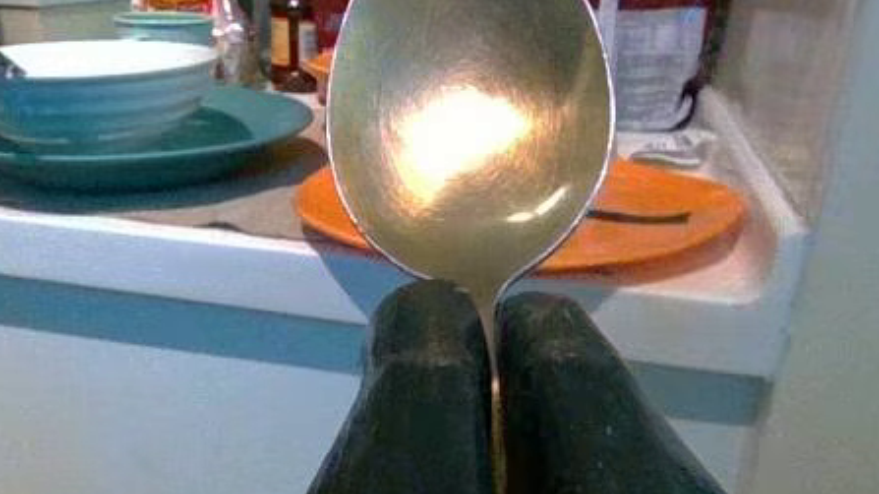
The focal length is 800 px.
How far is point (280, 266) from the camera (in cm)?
35.3
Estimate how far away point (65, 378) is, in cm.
43.6
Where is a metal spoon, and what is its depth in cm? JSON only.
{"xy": [472, 97], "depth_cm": 12.5}
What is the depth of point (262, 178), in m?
0.439
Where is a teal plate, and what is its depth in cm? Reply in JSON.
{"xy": [236, 123], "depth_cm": 52.5}
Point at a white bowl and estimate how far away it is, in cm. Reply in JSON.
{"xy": [87, 91], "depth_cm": 40.7}
